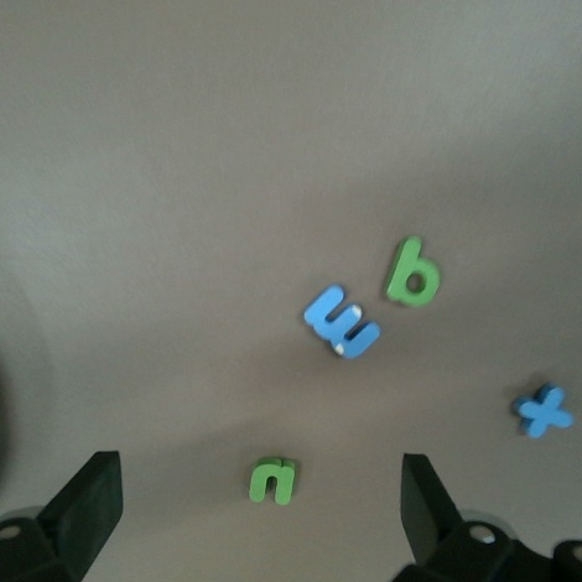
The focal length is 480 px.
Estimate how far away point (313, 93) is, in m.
0.23
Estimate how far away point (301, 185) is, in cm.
24.2
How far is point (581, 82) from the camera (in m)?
0.23
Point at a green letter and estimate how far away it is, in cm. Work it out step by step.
Pixel: (409, 264)
Edge pixels: (394, 266), (439, 280)
Size in the image = sqrt((439 - 394)^2 + (280 - 266)^2) = 47 px
Real size ≈ 2.4 cm
Depth = focal length * real size / size in the image = 480 * 2.4 / 47 = 24.5 cm
